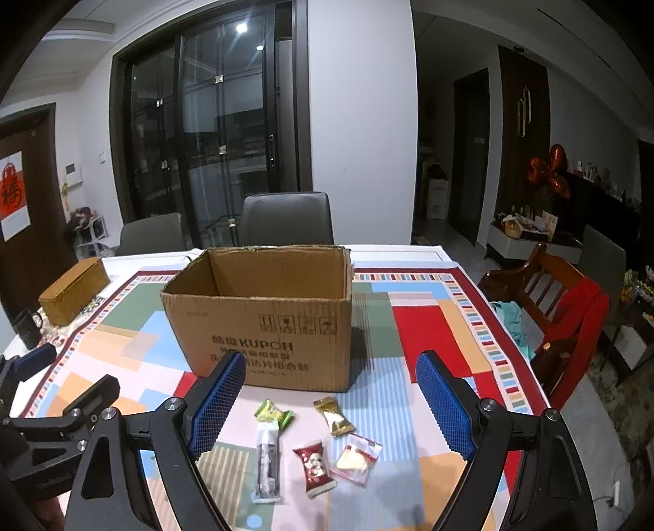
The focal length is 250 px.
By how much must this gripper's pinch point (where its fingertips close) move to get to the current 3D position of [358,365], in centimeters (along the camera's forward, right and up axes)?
(23.0, 4.0, -8.9)

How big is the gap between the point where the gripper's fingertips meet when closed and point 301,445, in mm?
192

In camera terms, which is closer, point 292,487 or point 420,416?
point 292,487

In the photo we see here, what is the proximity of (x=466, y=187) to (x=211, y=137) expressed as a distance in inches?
112.62

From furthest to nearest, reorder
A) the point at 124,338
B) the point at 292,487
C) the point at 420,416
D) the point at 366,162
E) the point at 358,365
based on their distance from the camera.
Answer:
the point at 366,162
the point at 124,338
the point at 358,365
the point at 420,416
the point at 292,487

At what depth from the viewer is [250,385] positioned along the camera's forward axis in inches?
12.88

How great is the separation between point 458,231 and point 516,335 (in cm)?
282.9

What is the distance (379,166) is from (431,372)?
139.1 cm

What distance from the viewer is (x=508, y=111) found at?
4.900ft

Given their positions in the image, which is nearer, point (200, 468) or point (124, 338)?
point (200, 468)

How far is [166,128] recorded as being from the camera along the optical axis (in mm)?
1266

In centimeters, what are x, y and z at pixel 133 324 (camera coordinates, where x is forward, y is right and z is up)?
(43.3, -44.4, -9.7)

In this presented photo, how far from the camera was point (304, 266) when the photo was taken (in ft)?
1.26

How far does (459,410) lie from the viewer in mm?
70

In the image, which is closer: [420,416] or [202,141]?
[420,416]

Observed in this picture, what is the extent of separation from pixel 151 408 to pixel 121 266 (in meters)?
0.73

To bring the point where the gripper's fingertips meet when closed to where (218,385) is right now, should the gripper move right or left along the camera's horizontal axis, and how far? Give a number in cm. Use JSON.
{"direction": "left", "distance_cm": 4.4}

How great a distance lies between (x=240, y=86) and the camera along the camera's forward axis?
1132mm

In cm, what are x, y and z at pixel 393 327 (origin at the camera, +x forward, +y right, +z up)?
(43.0, 11.0, -8.2)

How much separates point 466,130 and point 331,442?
11.374 feet

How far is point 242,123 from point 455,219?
9.548 feet

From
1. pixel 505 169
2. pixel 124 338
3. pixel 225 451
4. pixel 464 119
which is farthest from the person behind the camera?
pixel 464 119

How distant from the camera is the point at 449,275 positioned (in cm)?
58.2

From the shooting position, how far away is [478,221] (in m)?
2.44

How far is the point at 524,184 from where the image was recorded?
1821 mm

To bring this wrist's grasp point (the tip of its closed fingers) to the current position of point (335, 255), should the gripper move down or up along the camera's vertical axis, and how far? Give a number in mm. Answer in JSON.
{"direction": "up", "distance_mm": 75}

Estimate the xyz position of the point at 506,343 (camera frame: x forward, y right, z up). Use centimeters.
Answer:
(36.5, 31.6, -11.2)
